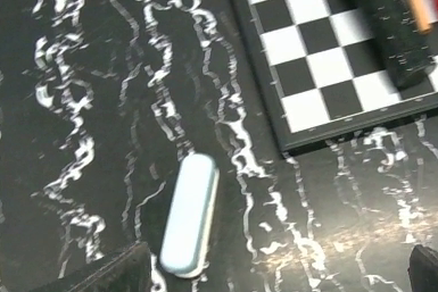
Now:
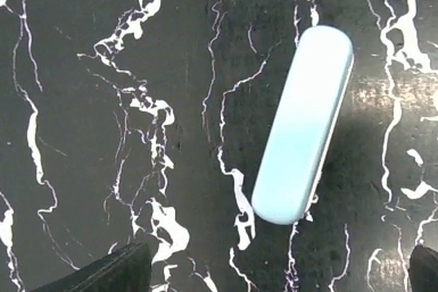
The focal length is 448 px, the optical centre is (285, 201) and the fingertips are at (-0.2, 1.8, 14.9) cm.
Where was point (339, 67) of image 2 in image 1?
[208, 169]
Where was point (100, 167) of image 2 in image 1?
[46, 270]
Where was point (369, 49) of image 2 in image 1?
[226, 168]
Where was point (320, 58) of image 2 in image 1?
[194, 169]
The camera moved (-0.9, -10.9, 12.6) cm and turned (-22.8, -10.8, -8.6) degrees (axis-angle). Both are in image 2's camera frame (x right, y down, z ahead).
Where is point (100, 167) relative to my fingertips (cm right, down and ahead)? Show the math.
Same point in image 1: (46, 270)
Lens distortion: small
With the camera's turn undone = (46, 270) rotated by (22.8, 10.8, 8.6) degrees = (147, 61)
Shift in y = 61 - 167 = -106 px
Pixels from centre = 61 - 201 = -140 px
Depth = (focal length * move down - pixels from centre * move ahead) / shift = (448 * (-10.9) - (-140) * 12.6) / (-106) = (-4883.2 - (-1764)) / (-106) = -3119.2 / (-106) = 29.4 cm
Right of the camera = (x - centre x) * depth / focal length = (100 - 285) * 29.4 / 448 = -12.1 cm
Down from the camera = (y - centre y) * depth / focal length = (167 - 201) * 29.4 / 448 = -2.2 cm
Offset = (right, down, depth) - fingertips = (-12.1, -2.2, 29.4) - (-0.2, 1.8, 14.9) = (-11.9, -4.0, 14.5) cm
Would closing now pinch that exact spot? no
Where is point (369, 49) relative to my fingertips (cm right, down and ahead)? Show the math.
Same point in image 1: (226, 168)
Lens distortion: small
With the camera's turn undone = (226, 168) rotated by (22.8, 10.8, 8.6) degrees = (331, -30)
Shift in y = -30 - 49 = -79 px
Pixels from centre = -30 - 201 = -231 px
Depth = (focal length * move down - pixels from centre * move ahead) / shift = (448 * (-10.9) - (-231) * 12.6) / (-79) = (-4883.2 - (-2910.6)) / (-79) = -1972.6 / (-79) = 25.0 cm
Right of the camera = (x - centre x) * depth / focal length = (369 - 285) * 25.0 / 448 = 4.7 cm
Down from the camera = (y - centre y) * depth / focal length = (49 - 201) * 25.0 / 448 = -8.5 cm
Offset = (right, down, depth) - fingertips = (4.7, -8.5, 25.0) - (-0.2, 1.8, 14.9) = (4.9, -10.3, 10.1) cm
Would closing now pinch that exact spot? no
